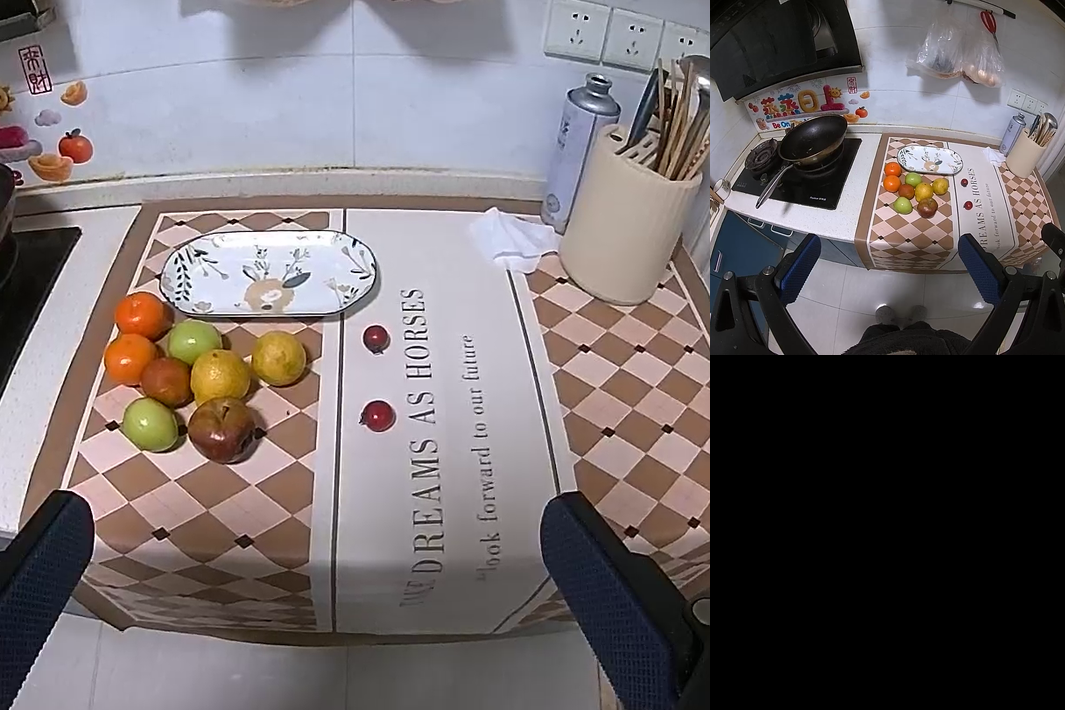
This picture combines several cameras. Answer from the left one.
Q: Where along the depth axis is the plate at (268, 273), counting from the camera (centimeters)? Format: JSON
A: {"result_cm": 70}
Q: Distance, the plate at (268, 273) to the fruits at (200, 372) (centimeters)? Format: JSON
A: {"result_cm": 20}
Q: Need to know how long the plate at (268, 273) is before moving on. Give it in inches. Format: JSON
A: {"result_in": 11}
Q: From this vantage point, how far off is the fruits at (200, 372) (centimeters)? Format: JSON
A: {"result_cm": 55}
